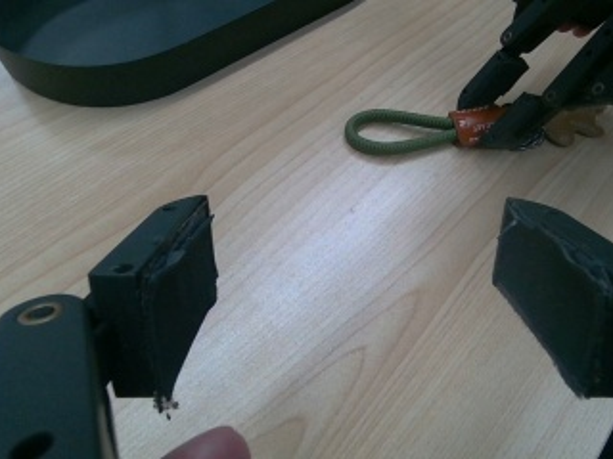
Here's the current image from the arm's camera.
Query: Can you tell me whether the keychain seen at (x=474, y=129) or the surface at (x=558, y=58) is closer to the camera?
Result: The keychain seen at (x=474, y=129)
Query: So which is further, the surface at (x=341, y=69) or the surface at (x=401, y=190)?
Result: The surface at (x=341, y=69)
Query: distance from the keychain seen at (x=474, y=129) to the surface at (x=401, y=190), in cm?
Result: 5.9 cm
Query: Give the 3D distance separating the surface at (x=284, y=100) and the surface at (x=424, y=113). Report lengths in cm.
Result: 8.8 cm
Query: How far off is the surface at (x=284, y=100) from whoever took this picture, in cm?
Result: 26.0 cm
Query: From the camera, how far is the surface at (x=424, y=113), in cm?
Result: 25.8 cm
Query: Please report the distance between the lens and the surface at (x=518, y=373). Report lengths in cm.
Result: 18.2 cm
